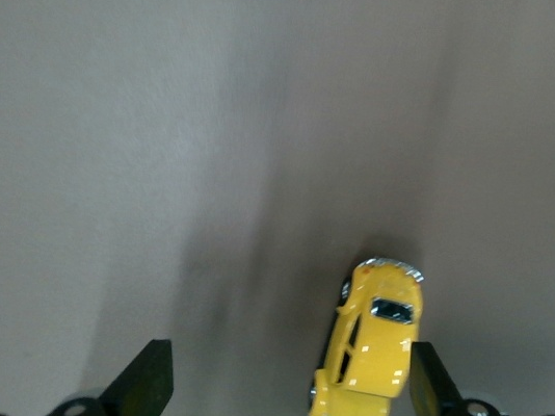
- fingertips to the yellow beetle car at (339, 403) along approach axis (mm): 56
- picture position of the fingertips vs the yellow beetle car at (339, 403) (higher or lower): higher
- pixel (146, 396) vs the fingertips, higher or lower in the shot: lower
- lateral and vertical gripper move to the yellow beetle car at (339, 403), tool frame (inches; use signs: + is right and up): [+0.9, -2.3]
